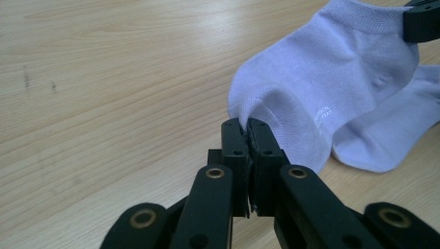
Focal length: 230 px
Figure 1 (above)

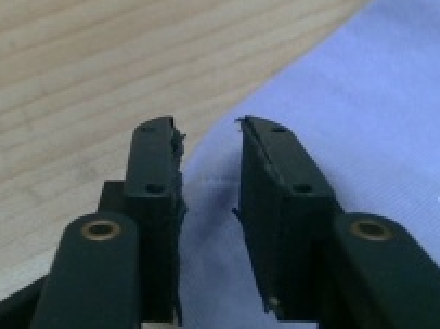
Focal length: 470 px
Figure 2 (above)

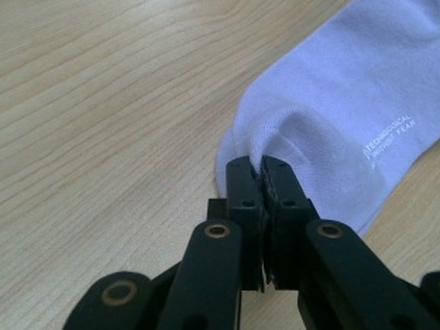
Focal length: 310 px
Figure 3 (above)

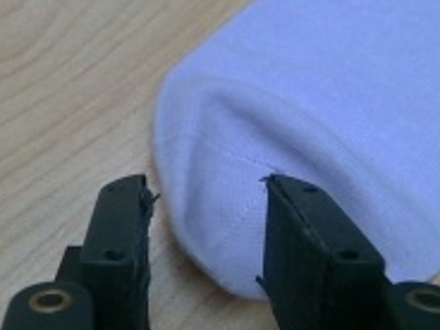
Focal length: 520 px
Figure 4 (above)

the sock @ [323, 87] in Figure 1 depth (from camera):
14.9 centimeters
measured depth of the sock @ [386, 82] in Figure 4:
15.0 centimeters
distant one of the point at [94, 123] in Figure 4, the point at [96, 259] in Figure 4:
the point at [94, 123] in Figure 4
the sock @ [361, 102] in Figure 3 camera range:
13.4 centimeters
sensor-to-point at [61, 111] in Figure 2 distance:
13.8 centimeters
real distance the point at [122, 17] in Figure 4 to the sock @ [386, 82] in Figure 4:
7.6 centimeters
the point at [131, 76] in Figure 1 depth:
22.6 centimeters
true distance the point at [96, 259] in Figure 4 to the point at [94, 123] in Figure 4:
6.7 centimeters
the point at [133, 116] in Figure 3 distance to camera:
16.0 centimeters
